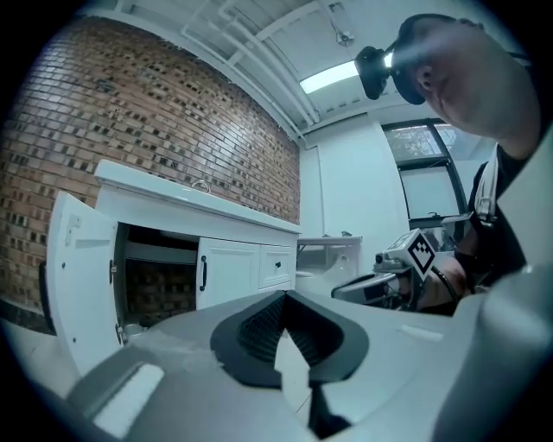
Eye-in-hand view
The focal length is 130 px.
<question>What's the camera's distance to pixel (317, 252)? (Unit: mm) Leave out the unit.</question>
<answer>1599</answer>
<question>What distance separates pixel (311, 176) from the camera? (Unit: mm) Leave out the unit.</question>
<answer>1870</answer>
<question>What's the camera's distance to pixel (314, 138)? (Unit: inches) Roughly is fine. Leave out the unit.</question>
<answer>76</answer>
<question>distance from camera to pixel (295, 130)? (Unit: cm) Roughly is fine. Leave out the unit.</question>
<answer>194</answer>
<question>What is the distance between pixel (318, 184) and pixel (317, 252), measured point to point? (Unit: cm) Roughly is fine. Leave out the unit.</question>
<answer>95</answer>
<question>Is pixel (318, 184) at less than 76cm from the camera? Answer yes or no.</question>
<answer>no</answer>
